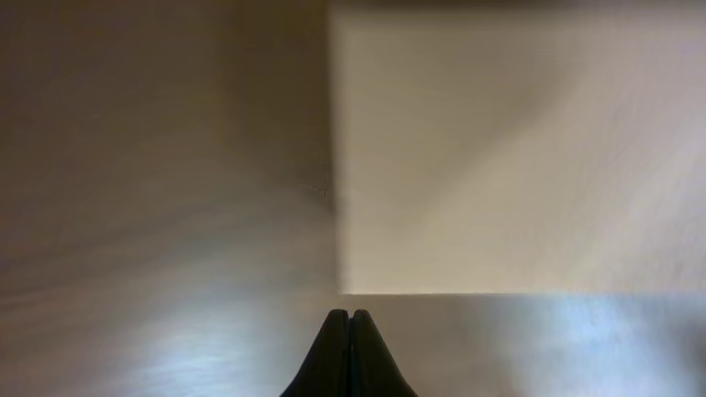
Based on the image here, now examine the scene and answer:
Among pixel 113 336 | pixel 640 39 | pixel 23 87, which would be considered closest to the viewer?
pixel 640 39

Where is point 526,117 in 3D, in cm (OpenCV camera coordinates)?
(7.8, -3.7, 16.1)

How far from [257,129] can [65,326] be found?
0.253m

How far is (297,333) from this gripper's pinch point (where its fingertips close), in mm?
240

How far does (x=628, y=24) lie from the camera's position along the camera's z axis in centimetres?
14.9

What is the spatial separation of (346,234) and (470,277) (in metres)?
0.067

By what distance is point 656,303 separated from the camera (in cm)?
30.4

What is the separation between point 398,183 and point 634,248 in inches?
4.90

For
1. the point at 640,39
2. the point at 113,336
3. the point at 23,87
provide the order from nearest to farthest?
1. the point at 640,39
2. the point at 23,87
3. the point at 113,336

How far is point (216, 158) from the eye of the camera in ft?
0.887

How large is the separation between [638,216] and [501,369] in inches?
8.32

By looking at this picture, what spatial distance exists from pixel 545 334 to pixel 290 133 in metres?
0.278

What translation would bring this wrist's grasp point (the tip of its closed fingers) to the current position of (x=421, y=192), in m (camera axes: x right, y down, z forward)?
(0.033, -0.037, 0.076)

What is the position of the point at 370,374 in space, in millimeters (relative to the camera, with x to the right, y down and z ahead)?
(3, 30, 62)

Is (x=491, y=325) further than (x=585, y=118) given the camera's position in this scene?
Yes

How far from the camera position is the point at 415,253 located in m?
0.180

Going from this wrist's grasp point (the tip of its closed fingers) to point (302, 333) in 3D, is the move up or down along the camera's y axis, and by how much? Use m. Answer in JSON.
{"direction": "down", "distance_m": 0.084}

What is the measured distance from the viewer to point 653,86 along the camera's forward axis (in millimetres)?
156

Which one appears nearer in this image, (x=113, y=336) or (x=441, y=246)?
(x=441, y=246)

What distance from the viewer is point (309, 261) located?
294 mm

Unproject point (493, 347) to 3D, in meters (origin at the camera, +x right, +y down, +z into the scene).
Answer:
(0.124, 0.132, 0.318)

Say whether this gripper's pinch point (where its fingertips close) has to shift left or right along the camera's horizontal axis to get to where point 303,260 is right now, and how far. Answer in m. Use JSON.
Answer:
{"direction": "left", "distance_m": 0.040}

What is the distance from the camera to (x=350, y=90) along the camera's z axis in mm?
158

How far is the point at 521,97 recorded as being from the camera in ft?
0.519

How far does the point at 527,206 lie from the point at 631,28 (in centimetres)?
8.6

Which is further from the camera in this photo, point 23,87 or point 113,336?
point 113,336

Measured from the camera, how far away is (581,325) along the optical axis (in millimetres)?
311
